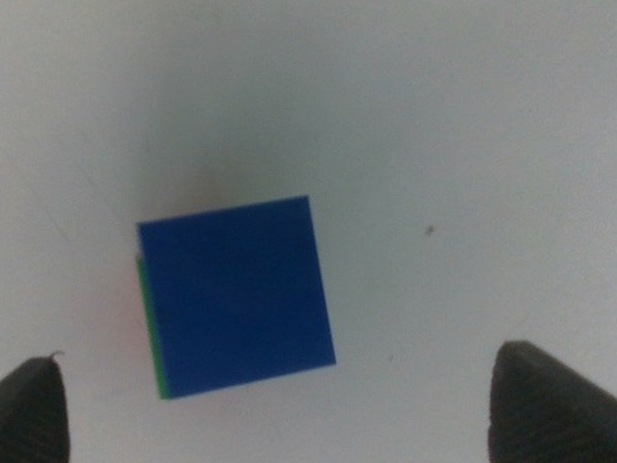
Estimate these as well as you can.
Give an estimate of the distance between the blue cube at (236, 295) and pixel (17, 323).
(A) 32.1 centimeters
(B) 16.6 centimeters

B

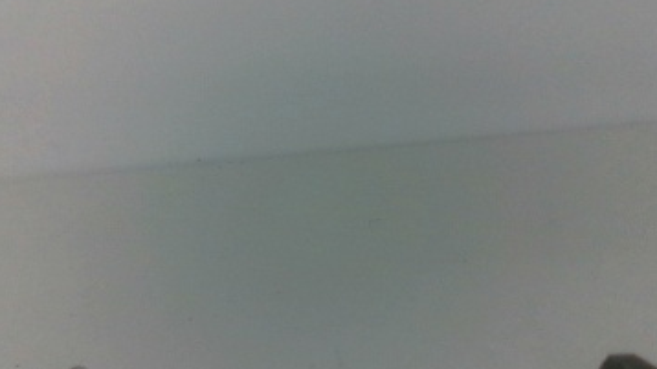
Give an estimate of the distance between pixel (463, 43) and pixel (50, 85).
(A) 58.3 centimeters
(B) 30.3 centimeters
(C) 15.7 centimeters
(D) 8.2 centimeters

B

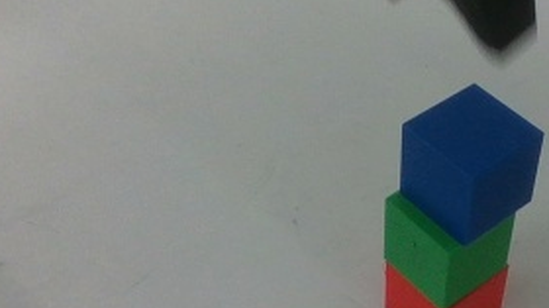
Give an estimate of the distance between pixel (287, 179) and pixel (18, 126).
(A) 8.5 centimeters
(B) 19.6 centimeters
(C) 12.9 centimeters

B

